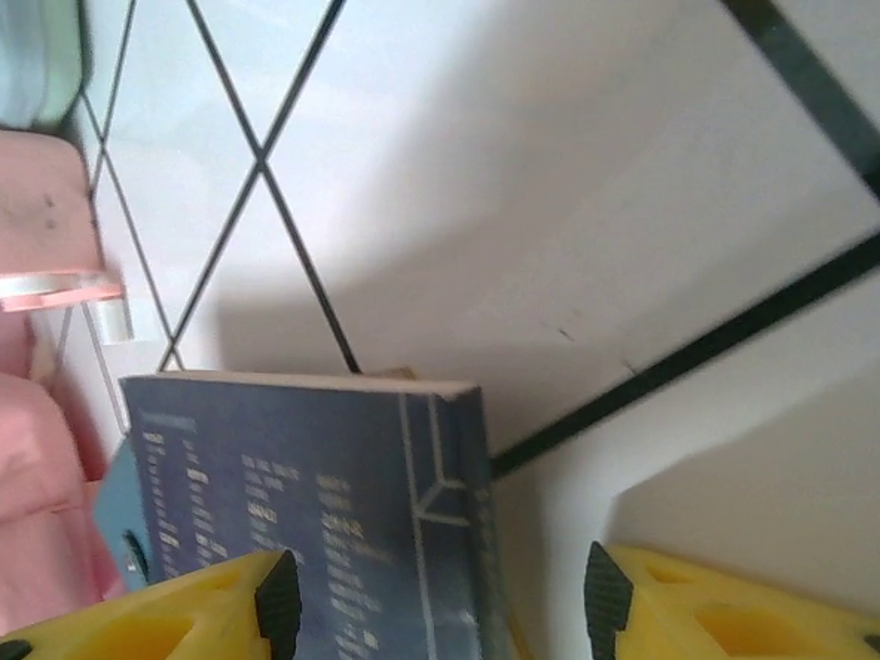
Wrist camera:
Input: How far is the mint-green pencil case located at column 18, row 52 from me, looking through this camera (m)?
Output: 0.218 metres.
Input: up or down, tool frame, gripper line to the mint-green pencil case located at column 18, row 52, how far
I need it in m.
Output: Up: 0.079 metres.
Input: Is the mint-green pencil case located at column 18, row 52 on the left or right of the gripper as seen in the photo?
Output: Left.
